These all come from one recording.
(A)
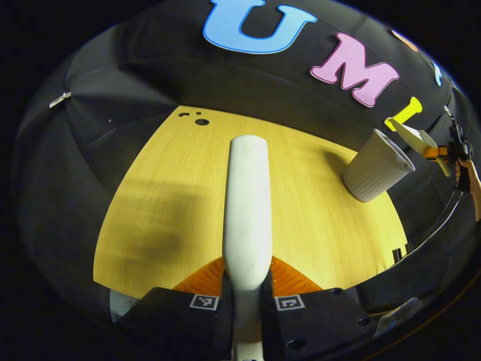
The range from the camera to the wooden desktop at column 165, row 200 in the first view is 12in.
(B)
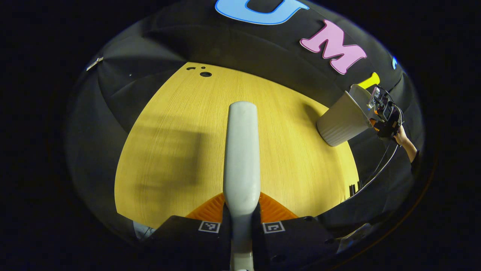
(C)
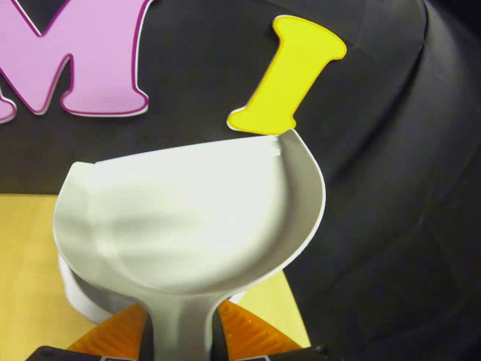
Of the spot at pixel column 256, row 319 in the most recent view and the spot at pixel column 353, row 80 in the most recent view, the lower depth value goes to the spot at pixel column 256, row 319 in the most recent view.
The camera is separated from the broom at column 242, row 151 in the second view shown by 5in.
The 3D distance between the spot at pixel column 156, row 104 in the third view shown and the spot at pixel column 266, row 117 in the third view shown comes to 7in.
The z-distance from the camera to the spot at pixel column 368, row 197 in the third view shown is 20in.
